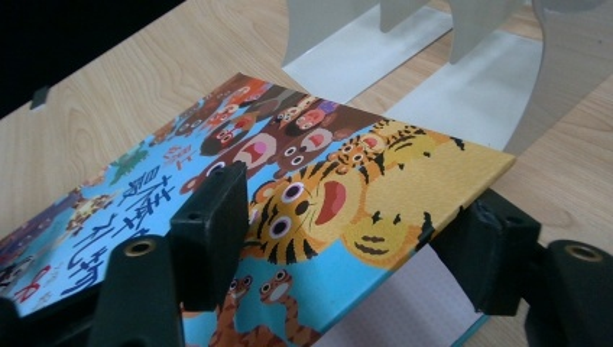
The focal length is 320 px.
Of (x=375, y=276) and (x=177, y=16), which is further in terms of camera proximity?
(x=177, y=16)

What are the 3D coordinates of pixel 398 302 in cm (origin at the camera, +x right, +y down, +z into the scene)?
(4.6, 6.5, 15.6)

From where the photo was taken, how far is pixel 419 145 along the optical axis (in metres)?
0.101

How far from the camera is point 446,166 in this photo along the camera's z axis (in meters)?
0.089

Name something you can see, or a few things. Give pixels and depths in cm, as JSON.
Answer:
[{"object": "cover", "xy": [302, 201], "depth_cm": 10.7}, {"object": "white page", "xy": [405, 304], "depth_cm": 15.4}]

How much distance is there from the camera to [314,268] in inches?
3.22

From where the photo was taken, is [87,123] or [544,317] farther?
[87,123]

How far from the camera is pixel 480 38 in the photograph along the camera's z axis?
20.9 cm

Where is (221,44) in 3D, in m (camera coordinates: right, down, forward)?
(-0.097, -0.148, 0.360)

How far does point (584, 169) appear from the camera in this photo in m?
0.164

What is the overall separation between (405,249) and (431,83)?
0.190 metres

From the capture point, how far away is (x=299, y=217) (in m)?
0.099

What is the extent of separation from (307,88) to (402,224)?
0.682 feet

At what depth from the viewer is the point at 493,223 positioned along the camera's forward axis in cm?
7.0

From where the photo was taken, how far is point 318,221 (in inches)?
3.66

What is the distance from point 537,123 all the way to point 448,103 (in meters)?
0.063

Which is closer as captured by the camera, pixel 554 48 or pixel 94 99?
pixel 554 48

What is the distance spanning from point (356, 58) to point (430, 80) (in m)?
0.069
